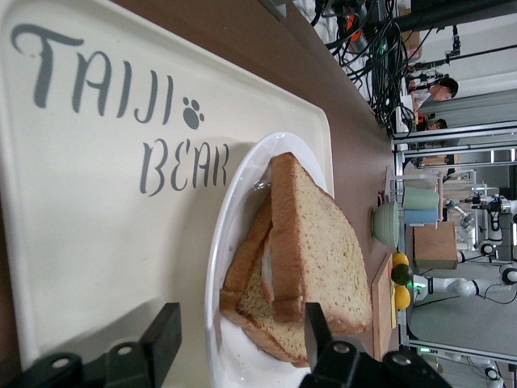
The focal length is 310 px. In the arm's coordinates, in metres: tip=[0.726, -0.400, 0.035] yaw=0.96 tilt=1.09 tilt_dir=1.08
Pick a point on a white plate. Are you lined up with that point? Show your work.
White plate: at (239, 364)
Spot straight below the gripper: (219, 311)
Offset right in the image: about 0.044 m
Offset up in the image: about -0.052 m
Image right, in the arm's axes = (cos(yaw), sin(yaw)) = (cos(0.96), sin(0.96)) = (0.574, 0.819)
Image up, in the arm's axes = (-sin(yaw), cos(yaw)) = (-0.819, 0.574)
Move = offset right * image right + offset up * image up = 0.044 * (0.574, 0.819) + (-0.052) * (-0.819, 0.574) = (0.068, 0.006) m
Goal = tip + move = (0.726, -0.400) + (0.068, 0.006) = (0.794, -0.394) m
Distance to move = sqrt(0.068^2 + 0.006^2) = 0.068 m
Lined up (within 0.02 m)? 0.068 >= 0.02, so no
